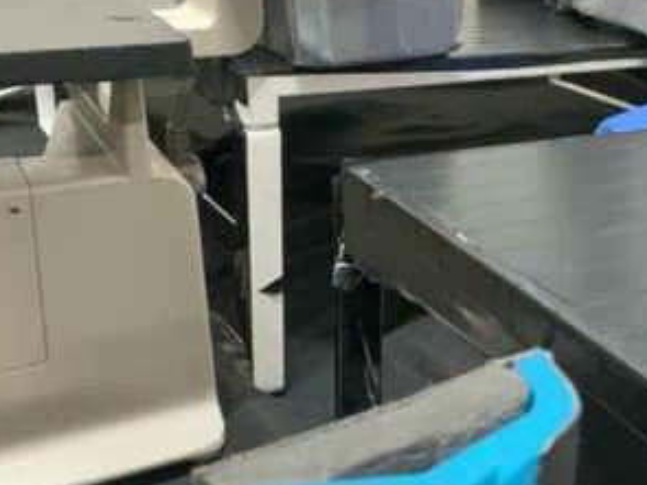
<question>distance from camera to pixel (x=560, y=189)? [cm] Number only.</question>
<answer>28.0</answer>
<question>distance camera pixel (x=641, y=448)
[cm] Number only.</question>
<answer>18.5</answer>
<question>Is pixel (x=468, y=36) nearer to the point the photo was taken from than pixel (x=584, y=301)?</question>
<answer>No.</answer>
